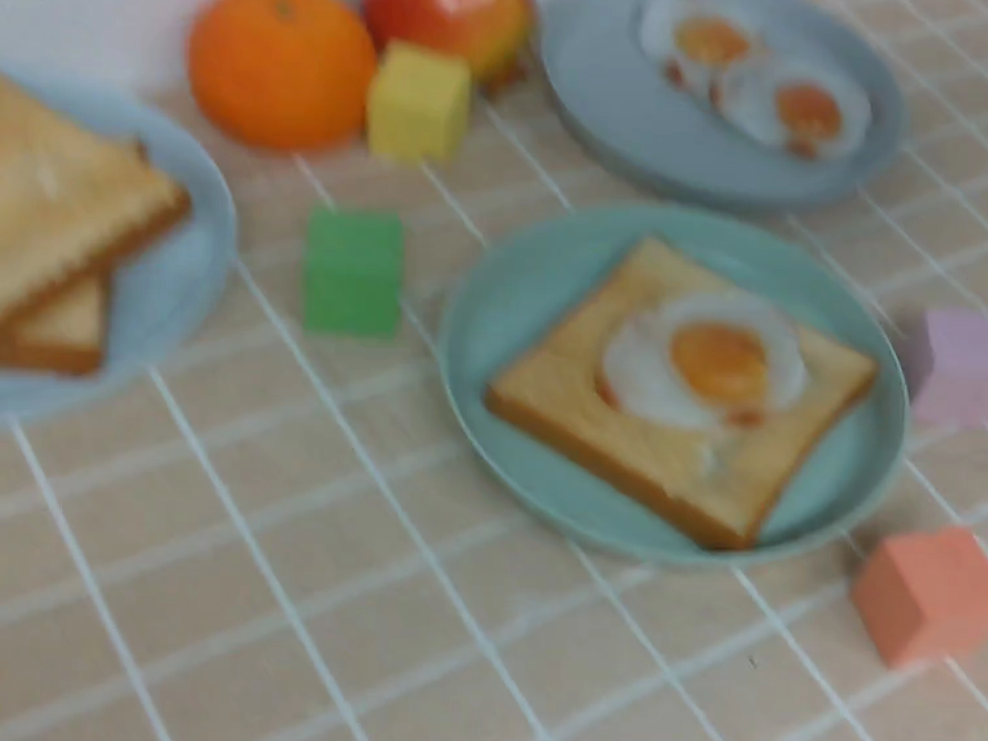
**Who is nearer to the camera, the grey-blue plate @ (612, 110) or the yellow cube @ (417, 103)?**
the yellow cube

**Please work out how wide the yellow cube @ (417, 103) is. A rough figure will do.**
roughly 4 cm

